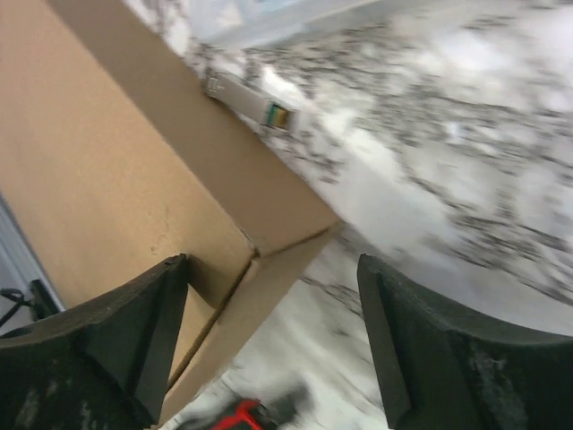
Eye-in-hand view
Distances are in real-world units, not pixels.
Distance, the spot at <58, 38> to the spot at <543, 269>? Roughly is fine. 24 cm
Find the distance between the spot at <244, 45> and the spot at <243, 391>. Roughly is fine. 22 cm
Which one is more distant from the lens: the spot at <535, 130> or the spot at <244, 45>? the spot at <244, 45>
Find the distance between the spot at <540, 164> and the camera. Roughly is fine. 12 cm
